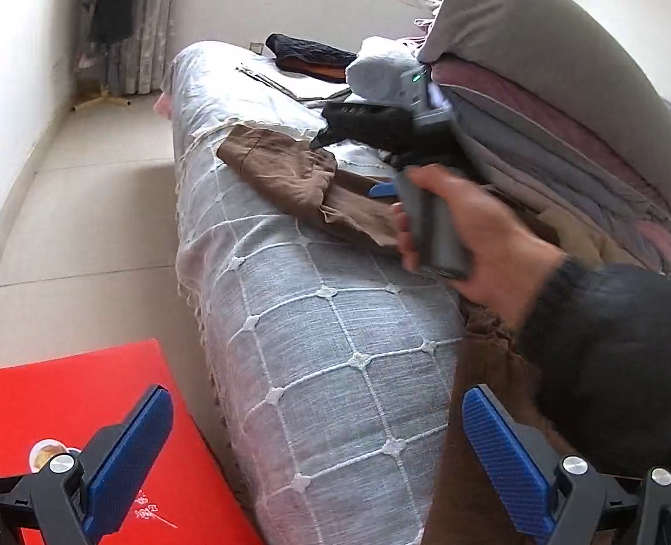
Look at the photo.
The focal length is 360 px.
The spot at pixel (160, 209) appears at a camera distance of 0.996 m.
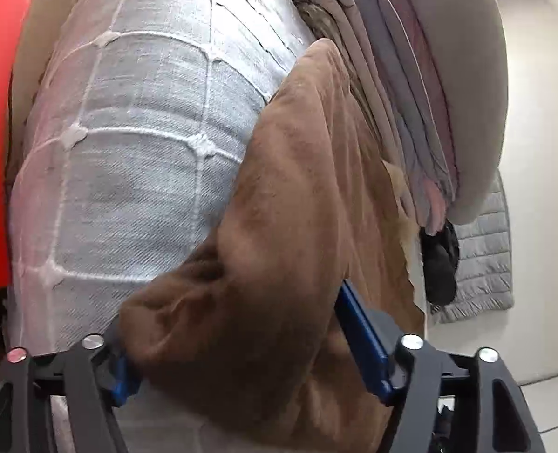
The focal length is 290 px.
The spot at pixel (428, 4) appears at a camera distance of 0.399 m.
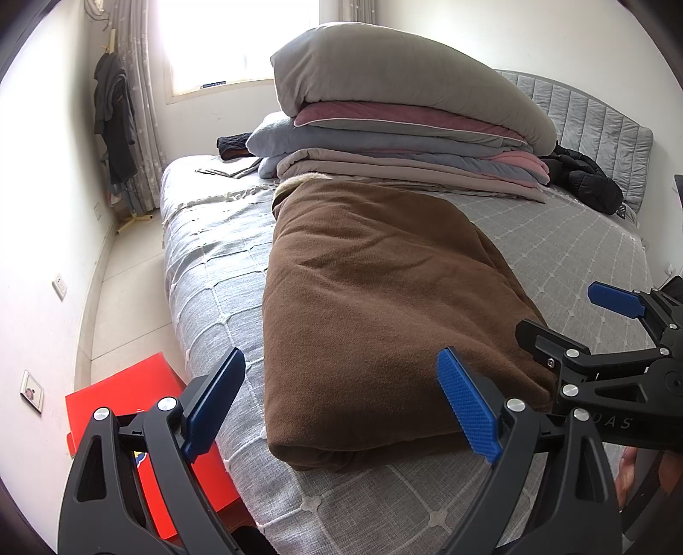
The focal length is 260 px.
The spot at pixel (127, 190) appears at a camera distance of 1.407 m.
